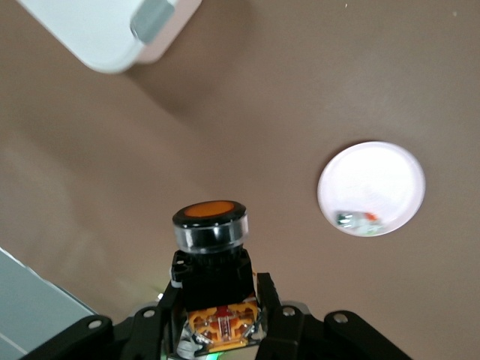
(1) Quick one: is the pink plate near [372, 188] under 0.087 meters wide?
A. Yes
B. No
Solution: B
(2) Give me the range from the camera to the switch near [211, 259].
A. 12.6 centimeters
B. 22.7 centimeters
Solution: A
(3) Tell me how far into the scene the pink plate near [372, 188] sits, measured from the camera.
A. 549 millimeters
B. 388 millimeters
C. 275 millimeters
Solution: A
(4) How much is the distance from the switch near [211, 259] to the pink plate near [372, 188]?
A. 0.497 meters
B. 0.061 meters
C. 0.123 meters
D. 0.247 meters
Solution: A
